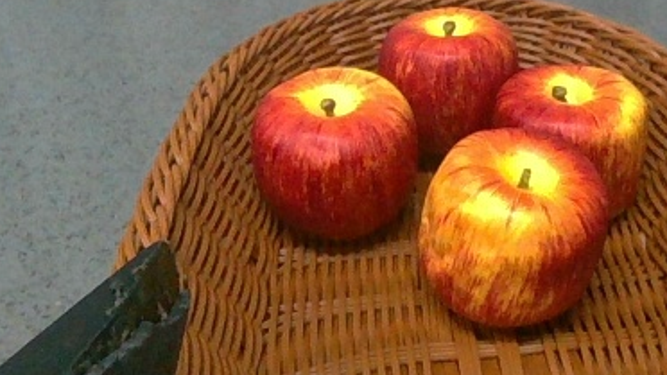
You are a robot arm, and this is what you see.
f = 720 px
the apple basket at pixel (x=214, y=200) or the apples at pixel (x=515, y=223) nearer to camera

The apples is nearer the lens.

